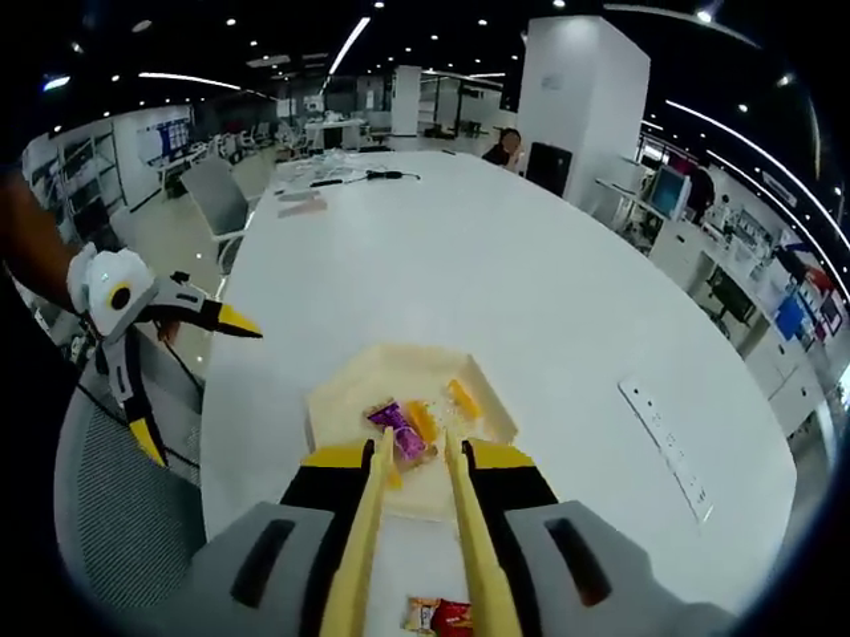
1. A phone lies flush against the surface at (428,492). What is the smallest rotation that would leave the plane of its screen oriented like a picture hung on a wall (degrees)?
86
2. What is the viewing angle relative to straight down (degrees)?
46
